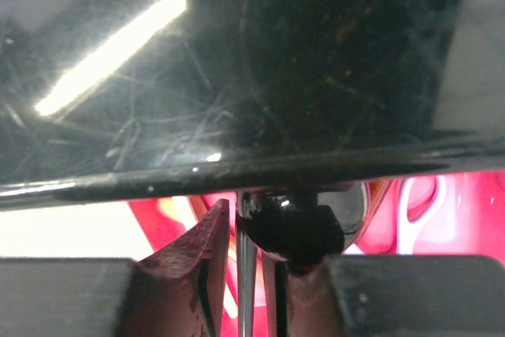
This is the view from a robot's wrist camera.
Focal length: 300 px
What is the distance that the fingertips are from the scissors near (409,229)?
From the end effector fingertips to the scissors near (409,229) it is 9 centimeters.
